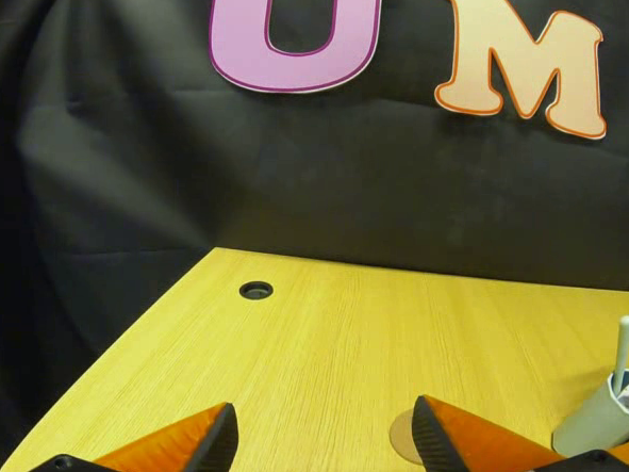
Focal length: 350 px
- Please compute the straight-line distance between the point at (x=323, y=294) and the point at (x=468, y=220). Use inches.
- 11.4 in
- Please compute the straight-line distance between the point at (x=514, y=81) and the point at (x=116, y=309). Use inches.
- 36.3 in
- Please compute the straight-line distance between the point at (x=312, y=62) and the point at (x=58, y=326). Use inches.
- 32.0 in
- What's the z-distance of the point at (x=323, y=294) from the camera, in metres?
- 0.516 m
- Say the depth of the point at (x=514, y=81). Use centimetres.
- 42.5 cm
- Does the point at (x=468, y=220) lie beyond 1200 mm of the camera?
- no
